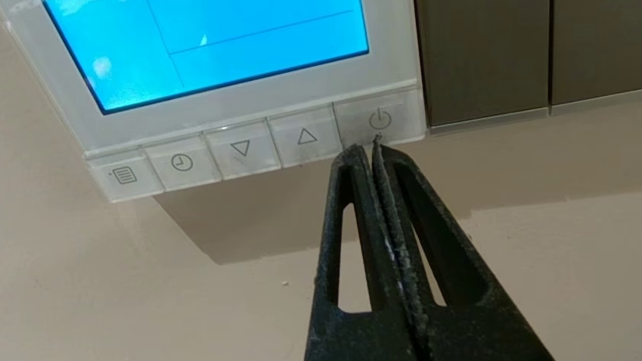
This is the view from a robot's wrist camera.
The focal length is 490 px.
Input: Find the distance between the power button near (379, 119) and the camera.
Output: In this image, the depth of the power button near (379, 119) is roughly 11.7 centimeters.
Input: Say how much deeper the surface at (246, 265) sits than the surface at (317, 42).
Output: With the surface at (317, 42) set to zero depth, the surface at (246, 265) sits at 6.1 centimeters.
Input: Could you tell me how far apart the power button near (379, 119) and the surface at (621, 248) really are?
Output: Between the power button near (379, 119) and the surface at (621, 248), the distance is 11.3 centimeters.
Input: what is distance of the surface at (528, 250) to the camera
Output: The camera is separated from the surface at (528, 250) by 17.0 centimeters.
